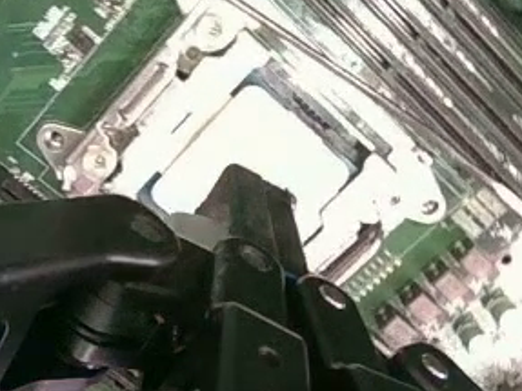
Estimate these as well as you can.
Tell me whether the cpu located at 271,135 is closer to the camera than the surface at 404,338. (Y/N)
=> Y.
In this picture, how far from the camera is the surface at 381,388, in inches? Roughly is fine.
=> 4 inches.
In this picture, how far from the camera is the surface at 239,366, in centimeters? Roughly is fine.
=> 9 centimeters.
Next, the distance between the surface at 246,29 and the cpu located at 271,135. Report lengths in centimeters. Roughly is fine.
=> 3 centimeters.
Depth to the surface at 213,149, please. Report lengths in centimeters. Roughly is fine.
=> 20 centimeters.
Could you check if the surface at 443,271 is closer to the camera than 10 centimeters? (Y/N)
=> N.
